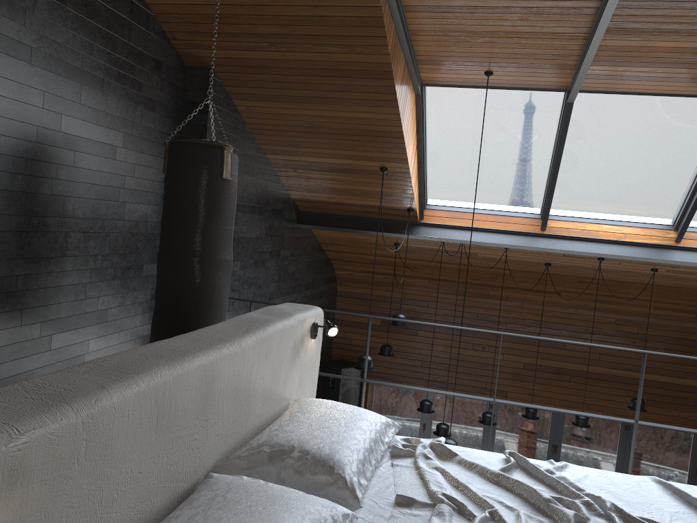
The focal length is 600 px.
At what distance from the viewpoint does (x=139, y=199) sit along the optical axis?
4.12 meters

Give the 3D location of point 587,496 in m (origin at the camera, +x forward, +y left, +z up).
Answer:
(2.19, -0.87, -0.85)

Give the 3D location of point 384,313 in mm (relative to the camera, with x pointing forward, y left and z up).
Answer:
(9011, -544, -796)

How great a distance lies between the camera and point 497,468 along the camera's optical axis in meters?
2.44

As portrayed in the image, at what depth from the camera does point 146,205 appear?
166 inches

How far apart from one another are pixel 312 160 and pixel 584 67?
8.12ft

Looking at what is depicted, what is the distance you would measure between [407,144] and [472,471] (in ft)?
11.1

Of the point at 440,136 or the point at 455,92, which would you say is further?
the point at 440,136

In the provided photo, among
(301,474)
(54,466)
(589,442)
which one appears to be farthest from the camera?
(589,442)

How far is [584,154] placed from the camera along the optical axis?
577cm

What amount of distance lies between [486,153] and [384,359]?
159 inches

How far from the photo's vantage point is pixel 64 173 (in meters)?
3.35

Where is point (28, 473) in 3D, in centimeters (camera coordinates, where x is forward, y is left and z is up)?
(116, 61, -41)

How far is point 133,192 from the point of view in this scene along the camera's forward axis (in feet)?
13.3

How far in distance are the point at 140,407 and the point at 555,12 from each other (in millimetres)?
3592

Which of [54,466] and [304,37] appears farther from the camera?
[304,37]

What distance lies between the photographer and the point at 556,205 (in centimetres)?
637

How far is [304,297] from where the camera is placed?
7.52 metres

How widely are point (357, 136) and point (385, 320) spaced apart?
14.4 feet

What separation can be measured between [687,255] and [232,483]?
19.0 feet

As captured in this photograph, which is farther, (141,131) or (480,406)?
(480,406)

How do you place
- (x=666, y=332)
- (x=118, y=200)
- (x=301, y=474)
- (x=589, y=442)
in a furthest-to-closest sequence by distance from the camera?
(x=589, y=442) → (x=666, y=332) → (x=118, y=200) → (x=301, y=474)

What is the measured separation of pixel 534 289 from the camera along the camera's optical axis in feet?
26.7
